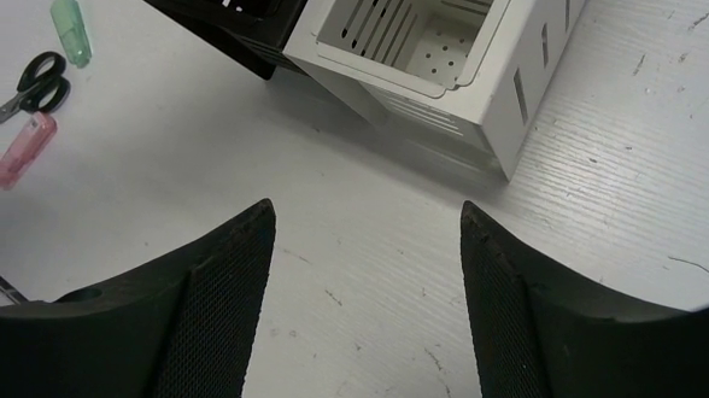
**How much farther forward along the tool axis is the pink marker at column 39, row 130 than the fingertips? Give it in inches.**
8.7in

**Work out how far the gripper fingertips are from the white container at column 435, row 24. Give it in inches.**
8.2in

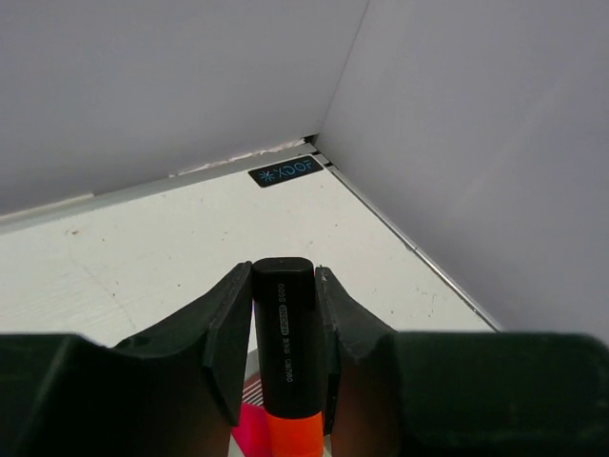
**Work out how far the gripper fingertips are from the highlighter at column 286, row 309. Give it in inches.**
0.7in

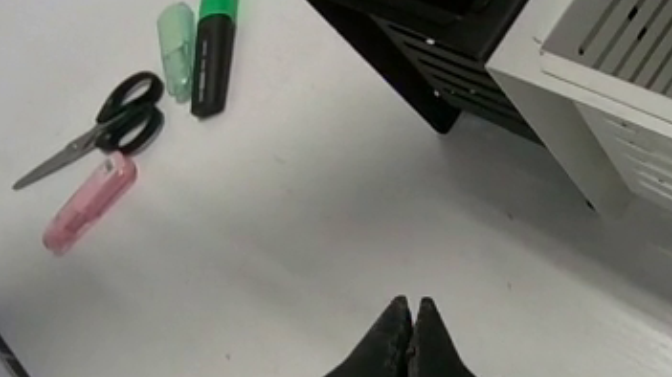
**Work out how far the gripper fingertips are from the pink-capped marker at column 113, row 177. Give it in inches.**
16.7in

